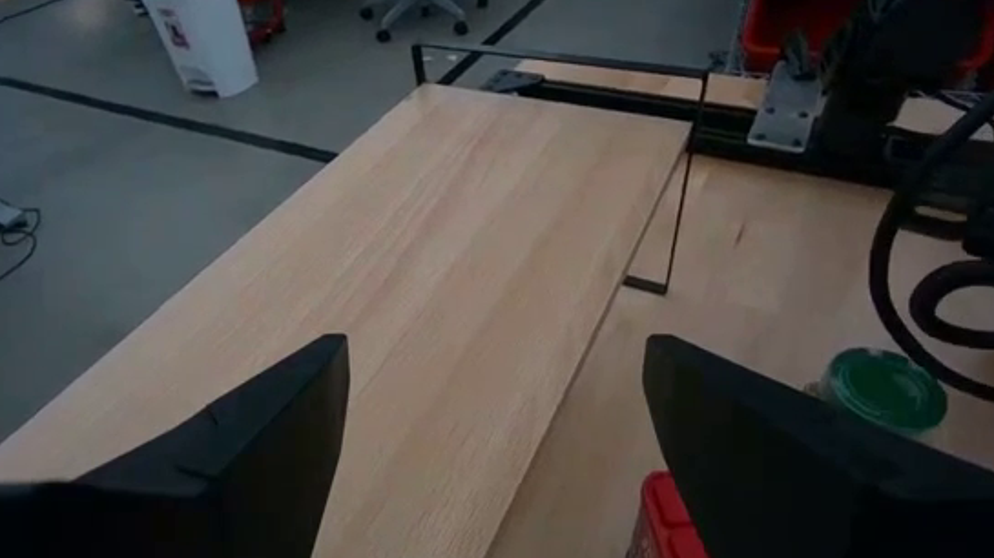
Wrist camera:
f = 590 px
Should the operator aim the camera further left or right to push the green lid at [872, 382] out of the frame sooner? Left.
When the gripper slides sideways to push the green lid at [872, 382], which side of the gripper trails, left or right, from the camera's view? Left.
